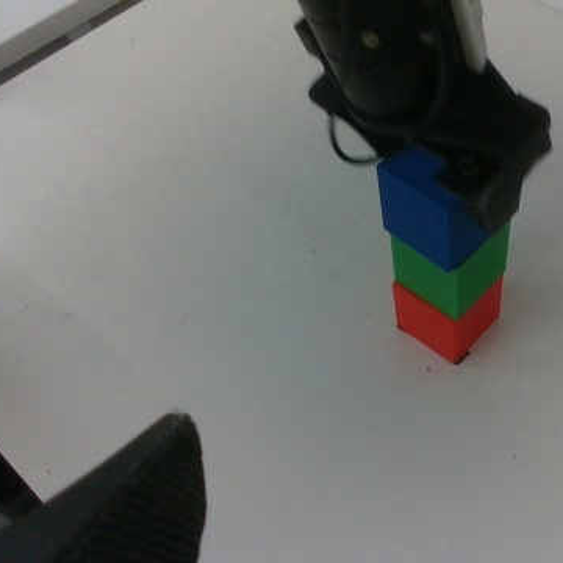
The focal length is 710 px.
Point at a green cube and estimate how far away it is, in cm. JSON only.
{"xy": [449, 290], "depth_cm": 40.2}
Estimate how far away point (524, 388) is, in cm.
45.2
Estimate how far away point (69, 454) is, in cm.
45.6
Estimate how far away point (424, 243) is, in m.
0.38
